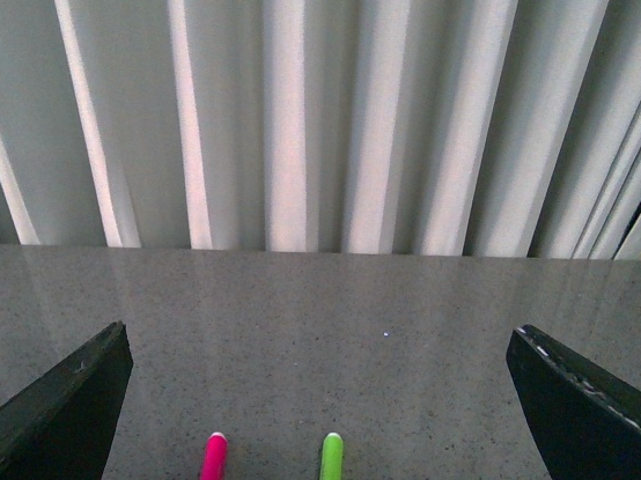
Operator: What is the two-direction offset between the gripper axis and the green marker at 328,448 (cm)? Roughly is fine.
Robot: 4 to the right and 27 down
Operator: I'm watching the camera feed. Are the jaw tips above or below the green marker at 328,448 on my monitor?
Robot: above
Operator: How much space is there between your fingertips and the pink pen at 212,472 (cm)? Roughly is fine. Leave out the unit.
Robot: 30
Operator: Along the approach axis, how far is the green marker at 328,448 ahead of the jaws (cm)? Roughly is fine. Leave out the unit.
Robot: 16
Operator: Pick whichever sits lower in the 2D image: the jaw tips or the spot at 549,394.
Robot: the spot at 549,394
